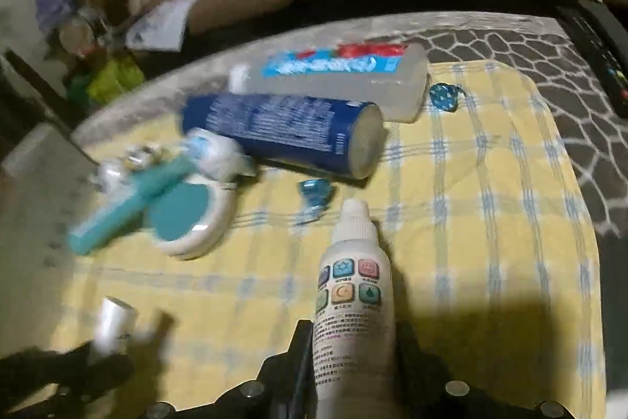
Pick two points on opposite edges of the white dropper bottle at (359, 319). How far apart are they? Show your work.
Physical size: about 2.8 cm
Edges: (313, 323), (395, 317)
Size in the image = sqrt((395 - 313)^2 + (323 - 317)^2) = 82 px
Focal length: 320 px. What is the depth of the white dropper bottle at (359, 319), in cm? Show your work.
Distance = focal length * physical size / size in the image = 320 * 2.8 / 82 = 10.9 cm
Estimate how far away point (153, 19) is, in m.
0.672
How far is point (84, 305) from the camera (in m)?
0.221
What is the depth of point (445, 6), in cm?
59.4
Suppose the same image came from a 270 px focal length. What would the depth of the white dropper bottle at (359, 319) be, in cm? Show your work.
Distance = focal length * physical size / size in the image = 270 * 2.8 / 82 = 9.2 cm
